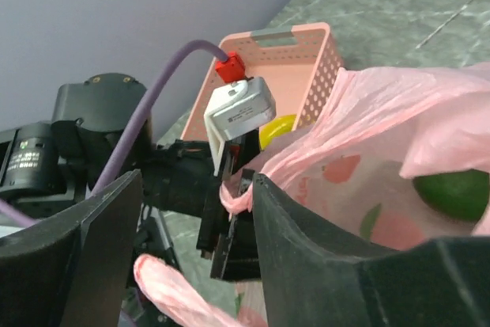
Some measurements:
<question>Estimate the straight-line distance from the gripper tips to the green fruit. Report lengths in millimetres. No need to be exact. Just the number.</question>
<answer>296</answer>
